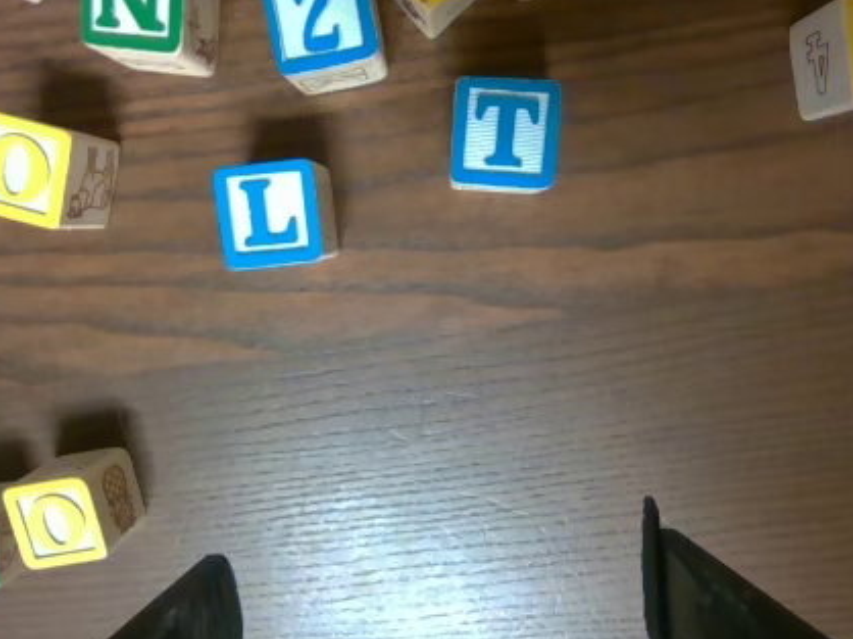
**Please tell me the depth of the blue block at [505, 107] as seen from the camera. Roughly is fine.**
19 centimetres

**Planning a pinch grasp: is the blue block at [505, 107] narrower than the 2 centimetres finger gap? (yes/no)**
no

